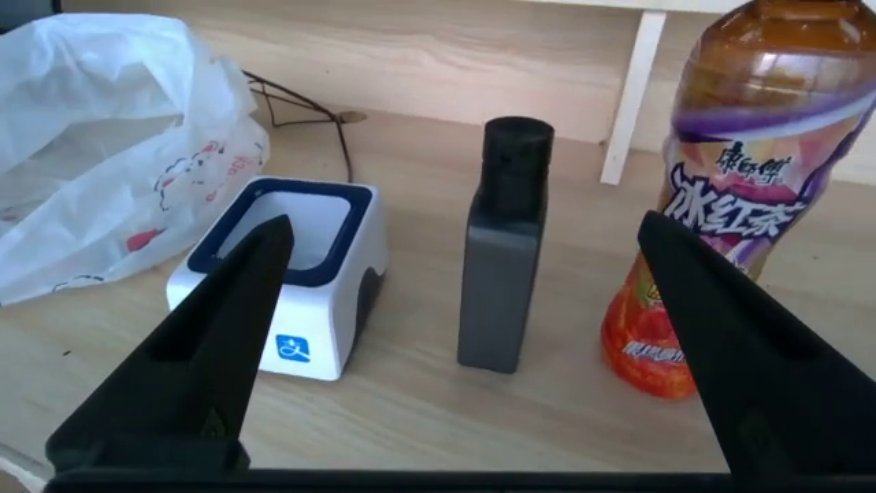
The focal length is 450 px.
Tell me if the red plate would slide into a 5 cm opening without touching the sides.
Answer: not in this picture
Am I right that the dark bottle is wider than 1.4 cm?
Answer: yes
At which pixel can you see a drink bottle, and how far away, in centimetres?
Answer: (x=726, y=206), 17 cm
